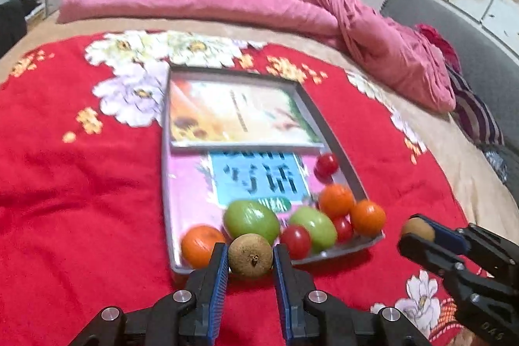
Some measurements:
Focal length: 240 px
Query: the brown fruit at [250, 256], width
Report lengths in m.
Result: 0.021 m.
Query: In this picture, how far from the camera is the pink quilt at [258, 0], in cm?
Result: 56.8 cm.
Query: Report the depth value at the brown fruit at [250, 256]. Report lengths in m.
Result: 0.109 m.
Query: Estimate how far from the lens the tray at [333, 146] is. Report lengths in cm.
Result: 32.2 cm.
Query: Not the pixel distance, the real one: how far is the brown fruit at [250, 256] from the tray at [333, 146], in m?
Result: 0.259 m.
